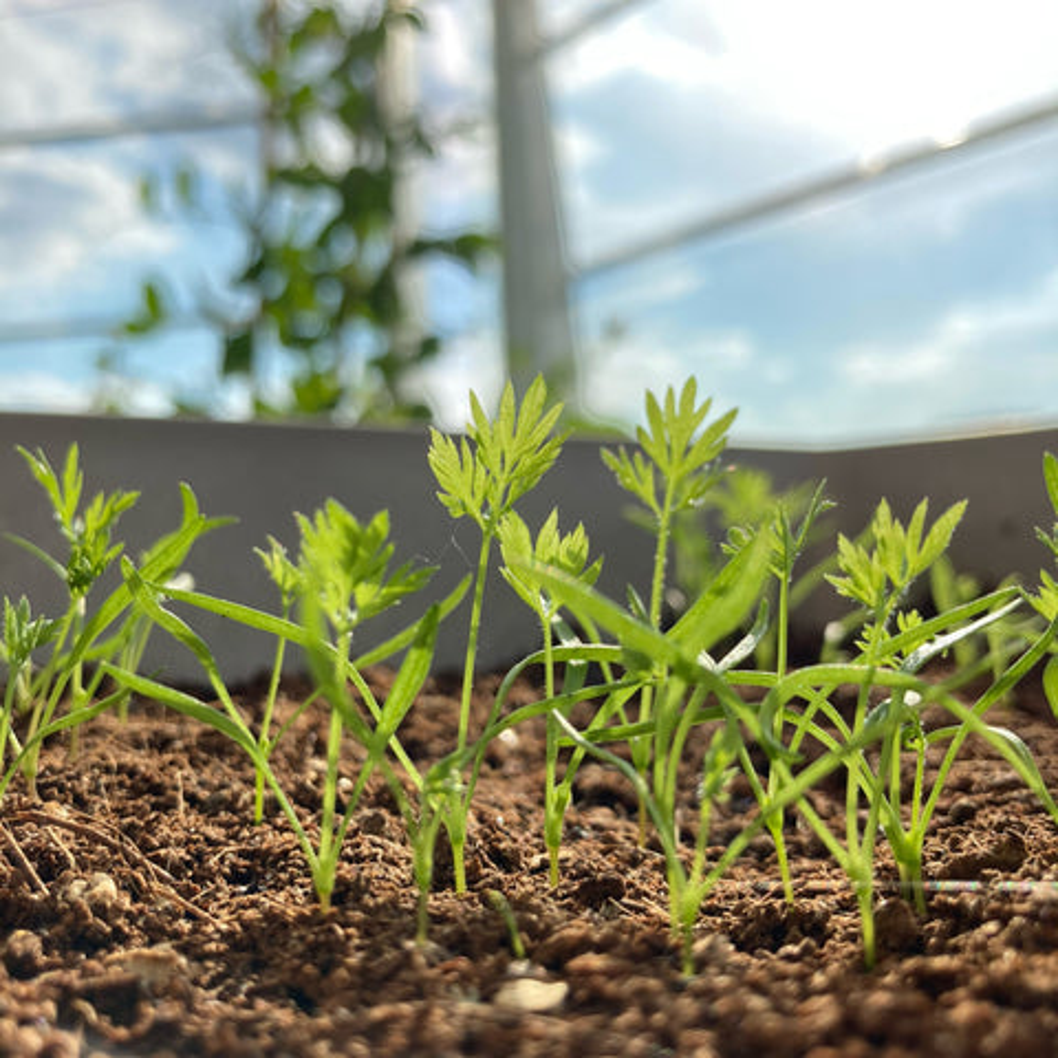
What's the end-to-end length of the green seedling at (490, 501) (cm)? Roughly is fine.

It's 6cm long.

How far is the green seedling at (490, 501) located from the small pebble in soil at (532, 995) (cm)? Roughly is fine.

approx 6cm

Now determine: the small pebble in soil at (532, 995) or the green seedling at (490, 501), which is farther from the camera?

The green seedling is deeper.

